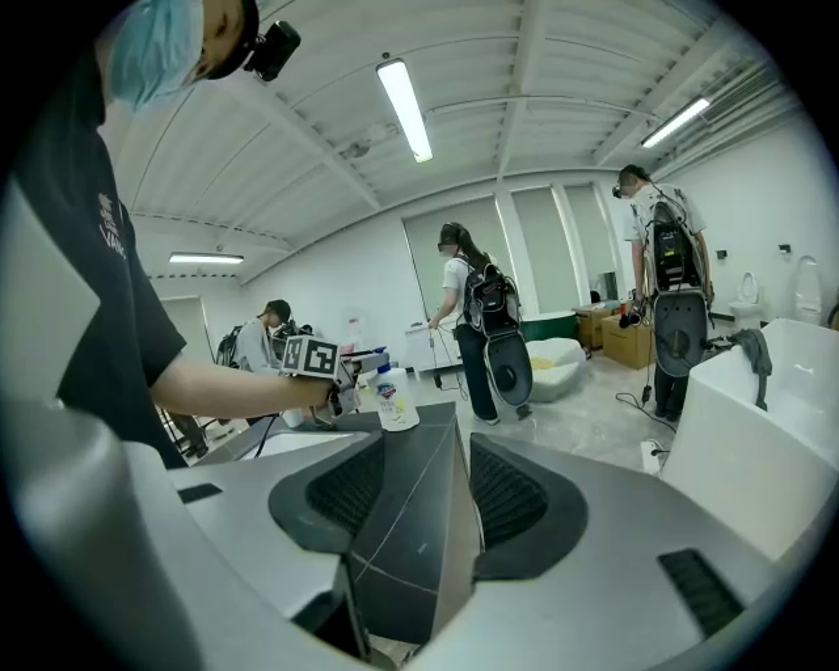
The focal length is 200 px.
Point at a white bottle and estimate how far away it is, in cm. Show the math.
Location: (397, 410)
Edges: (376, 402), (410, 392)
Size in the image = sqrt((410 - 376)**2 + (402 - 392)**2) = 35 px
Physical size ~ 8.0 cm
Depth = focal length * physical size / size in the image = 200 * 8.0 / 35 = 45.7 cm
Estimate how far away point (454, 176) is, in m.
2.437
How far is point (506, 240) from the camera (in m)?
2.788
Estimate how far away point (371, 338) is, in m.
3.326
